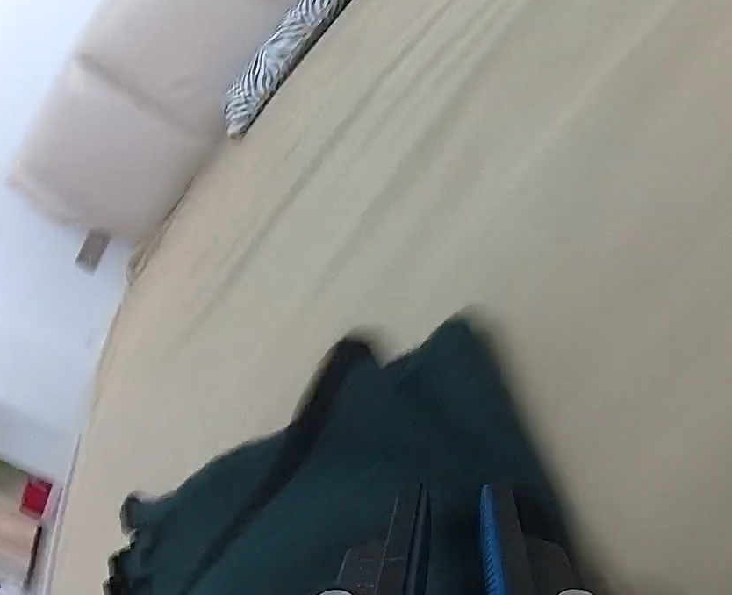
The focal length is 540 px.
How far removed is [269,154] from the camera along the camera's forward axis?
683mm

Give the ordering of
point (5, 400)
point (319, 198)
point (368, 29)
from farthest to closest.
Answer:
point (5, 400), point (368, 29), point (319, 198)

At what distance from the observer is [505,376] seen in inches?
6.21

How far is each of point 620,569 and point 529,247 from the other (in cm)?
11.1

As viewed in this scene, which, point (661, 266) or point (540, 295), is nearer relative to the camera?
point (661, 266)

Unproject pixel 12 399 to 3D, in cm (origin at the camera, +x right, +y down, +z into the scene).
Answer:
(-134.1, 32.4, 171.7)

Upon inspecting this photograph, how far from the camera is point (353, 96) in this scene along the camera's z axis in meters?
0.493

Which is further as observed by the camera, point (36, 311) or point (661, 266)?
point (36, 311)

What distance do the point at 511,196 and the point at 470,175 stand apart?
0.125ft

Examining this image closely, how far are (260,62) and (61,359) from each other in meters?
1.500

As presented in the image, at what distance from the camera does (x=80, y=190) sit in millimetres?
1540

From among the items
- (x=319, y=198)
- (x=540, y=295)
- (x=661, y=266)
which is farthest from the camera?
(x=319, y=198)

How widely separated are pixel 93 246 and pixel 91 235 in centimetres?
4.1

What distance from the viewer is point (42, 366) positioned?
1901mm

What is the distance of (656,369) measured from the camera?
0.381 ft

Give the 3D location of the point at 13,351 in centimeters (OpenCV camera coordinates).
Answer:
(-141.5, 16.0, 184.5)

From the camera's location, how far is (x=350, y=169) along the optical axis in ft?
1.244

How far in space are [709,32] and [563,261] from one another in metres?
0.105

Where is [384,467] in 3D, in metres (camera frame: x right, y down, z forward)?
(0.005, 0.055, 0.172)

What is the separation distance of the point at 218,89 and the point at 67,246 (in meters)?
0.852

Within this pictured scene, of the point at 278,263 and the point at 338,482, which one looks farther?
the point at 278,263

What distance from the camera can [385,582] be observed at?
81mm

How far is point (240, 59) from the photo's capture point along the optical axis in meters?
1.332
